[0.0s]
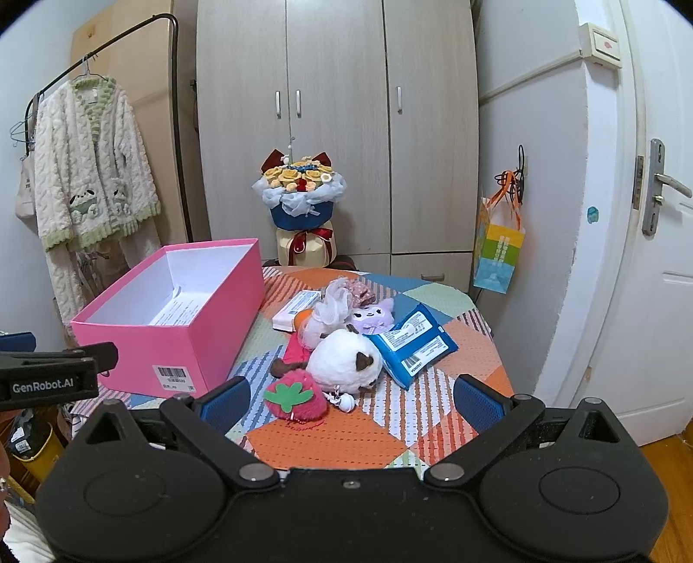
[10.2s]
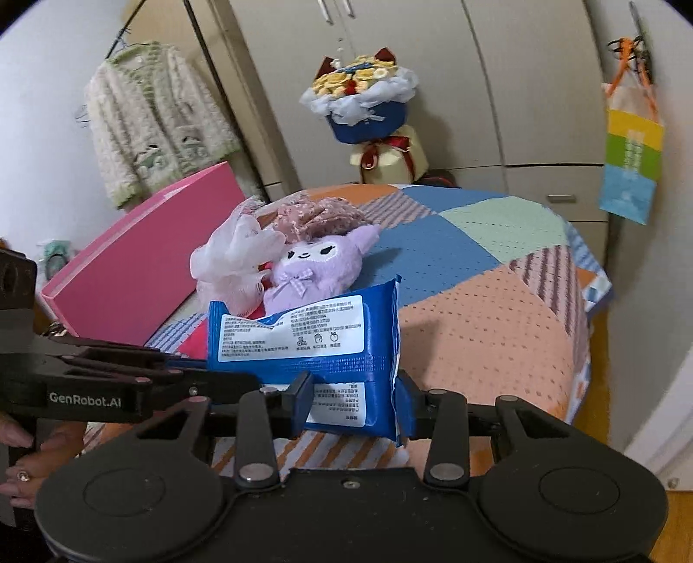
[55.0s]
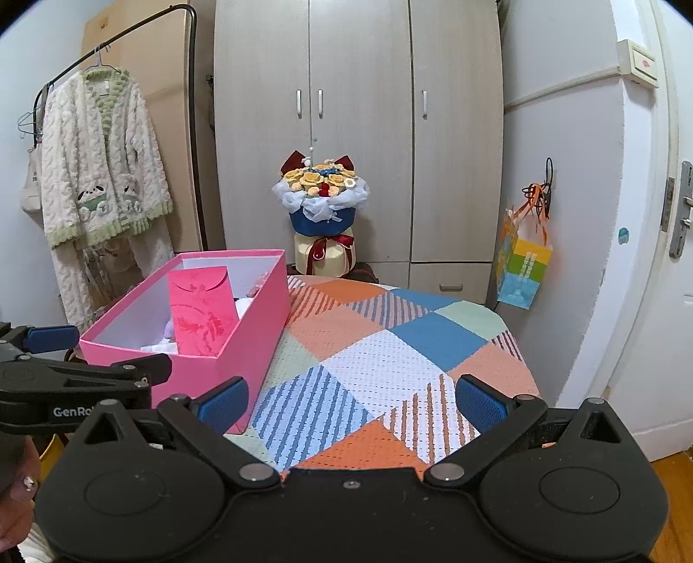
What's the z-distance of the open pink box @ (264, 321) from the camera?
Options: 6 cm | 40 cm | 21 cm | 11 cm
40 cm
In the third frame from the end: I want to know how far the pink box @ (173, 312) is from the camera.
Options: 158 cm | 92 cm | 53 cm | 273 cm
53 cm
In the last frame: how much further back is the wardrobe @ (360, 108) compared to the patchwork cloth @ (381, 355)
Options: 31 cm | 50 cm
50 cm
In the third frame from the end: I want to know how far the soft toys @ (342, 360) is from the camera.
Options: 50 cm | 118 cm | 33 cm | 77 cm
33 cm
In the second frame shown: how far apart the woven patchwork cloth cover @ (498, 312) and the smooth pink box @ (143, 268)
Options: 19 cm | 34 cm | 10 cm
34 cm
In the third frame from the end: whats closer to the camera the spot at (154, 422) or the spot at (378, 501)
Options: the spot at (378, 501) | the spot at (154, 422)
the spot at (378, 501)
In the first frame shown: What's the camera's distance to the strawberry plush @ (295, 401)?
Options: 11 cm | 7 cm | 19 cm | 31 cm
31 cm
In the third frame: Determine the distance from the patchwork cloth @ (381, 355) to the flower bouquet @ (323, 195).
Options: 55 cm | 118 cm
55 cm
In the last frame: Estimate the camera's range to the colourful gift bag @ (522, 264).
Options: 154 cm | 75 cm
75 cm
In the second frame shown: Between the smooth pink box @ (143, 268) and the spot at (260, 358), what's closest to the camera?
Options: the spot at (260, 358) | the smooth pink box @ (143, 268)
the spot at (260, 358)
